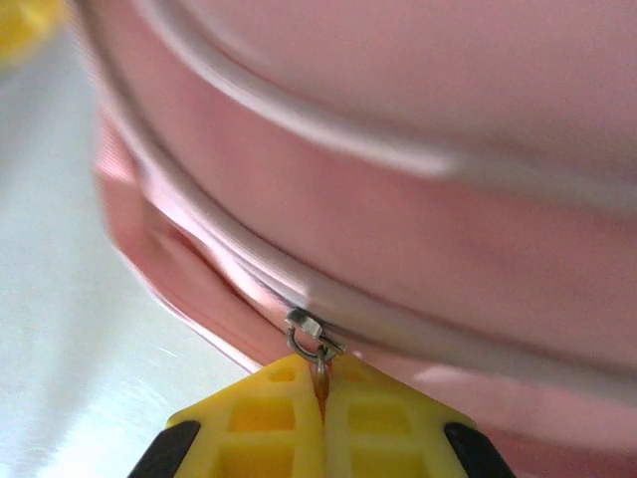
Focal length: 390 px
From this vantage point, how far off is the spot at (95,141) in inches? Round it. Digits only.
7
Could you check if the spot at (291,392) is closer to the camera than 6.3 inches? Return a boolean.
true
The spot at (296,364) is it farther from camera than the spot at (17,312)? Return a boolean.
false
The spot at (361,365) nearer to the lens than the spot at (104,224)? Return a boolean.
true
does the spot at (64,143) sit further than 13 inches away from the lens
Return a boolean.
false
If you stretched a string from the spot at (17,312) straight to the spot at (95,141), how long would it be in inches? Round it. Digits only.
4
